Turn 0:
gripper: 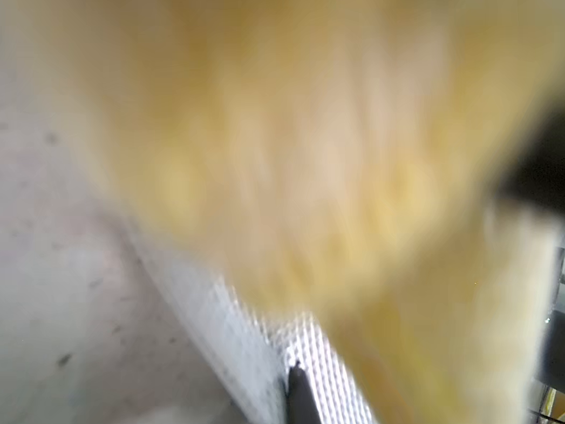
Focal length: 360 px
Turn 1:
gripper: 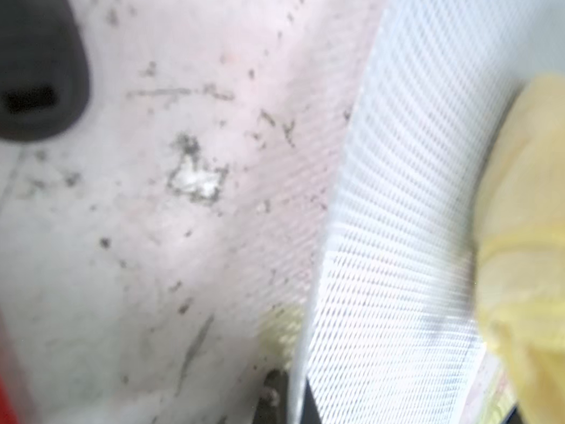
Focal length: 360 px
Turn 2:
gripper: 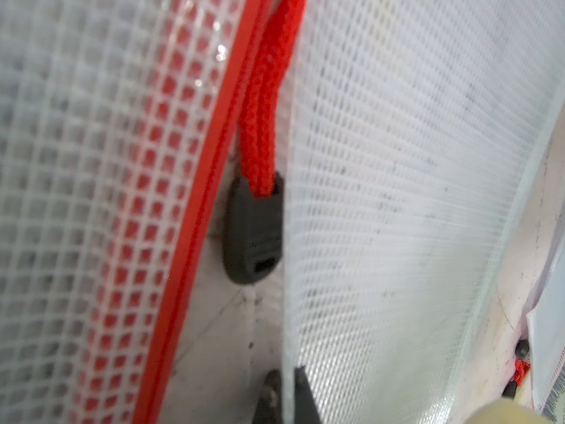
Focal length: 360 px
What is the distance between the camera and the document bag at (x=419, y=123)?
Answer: About 10.0 cm
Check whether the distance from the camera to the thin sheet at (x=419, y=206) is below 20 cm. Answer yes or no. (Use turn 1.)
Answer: Yes
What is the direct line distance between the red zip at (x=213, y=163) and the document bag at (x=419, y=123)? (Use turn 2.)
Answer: About 6.6 cm
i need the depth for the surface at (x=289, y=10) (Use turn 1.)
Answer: About 6.1 cm
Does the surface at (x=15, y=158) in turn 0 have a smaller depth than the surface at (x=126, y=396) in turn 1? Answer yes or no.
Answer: Yes
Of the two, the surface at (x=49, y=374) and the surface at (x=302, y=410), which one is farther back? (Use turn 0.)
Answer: The surface at (x=302, y=410)
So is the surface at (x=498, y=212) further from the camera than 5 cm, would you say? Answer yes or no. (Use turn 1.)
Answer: Yes
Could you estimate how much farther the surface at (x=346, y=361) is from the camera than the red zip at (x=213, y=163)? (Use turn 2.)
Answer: About 5.3 cm
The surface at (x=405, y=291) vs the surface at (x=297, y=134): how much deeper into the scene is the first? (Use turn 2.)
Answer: About 5.3 cm
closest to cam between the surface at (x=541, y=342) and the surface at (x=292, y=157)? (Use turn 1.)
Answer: The surface at (x=292, y=157)
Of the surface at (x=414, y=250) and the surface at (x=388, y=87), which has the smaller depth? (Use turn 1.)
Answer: The surface at (x=388, y=87)
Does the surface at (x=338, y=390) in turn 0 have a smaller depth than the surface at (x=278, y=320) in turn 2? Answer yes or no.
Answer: No
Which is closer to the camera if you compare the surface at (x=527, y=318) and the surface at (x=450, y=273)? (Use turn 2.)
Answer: The surface at (x=450, y=273)
